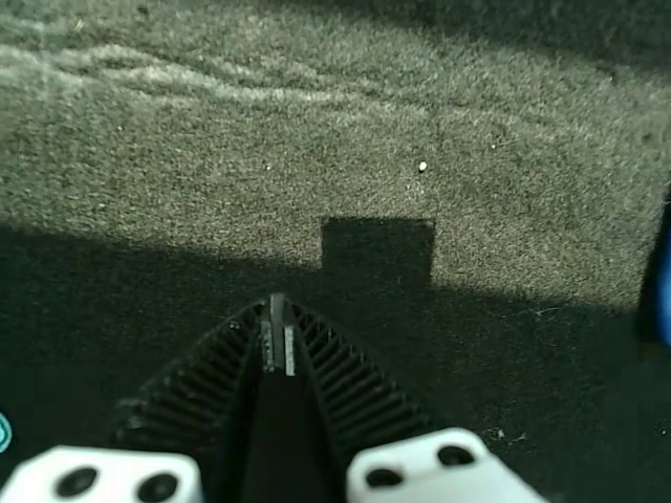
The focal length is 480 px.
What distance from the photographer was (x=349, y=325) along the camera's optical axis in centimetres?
17.0

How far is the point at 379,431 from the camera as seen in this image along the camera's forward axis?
85 millimetres

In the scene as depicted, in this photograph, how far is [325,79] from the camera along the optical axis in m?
0.137

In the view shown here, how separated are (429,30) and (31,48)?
11.1cm

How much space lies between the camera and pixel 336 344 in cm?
11.2

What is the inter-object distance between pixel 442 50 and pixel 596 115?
5.1 centimetres

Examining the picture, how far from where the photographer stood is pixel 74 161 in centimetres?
14.5

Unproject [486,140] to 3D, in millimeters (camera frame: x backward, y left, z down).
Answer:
(-145, -49, -31)

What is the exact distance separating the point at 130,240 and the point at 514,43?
13.0cm

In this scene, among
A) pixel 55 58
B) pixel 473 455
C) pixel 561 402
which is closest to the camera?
pixel 473 455

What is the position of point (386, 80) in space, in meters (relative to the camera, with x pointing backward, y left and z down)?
(-0.137, -0.018, -0.047)

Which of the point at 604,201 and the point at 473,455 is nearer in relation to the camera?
the point at 473,455

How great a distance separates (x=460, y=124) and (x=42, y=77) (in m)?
0.122

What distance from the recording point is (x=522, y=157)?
14.7 cm

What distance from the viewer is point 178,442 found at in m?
0.081

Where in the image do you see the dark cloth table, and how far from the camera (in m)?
(315, 135), 0.143 m

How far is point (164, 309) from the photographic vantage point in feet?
0.540
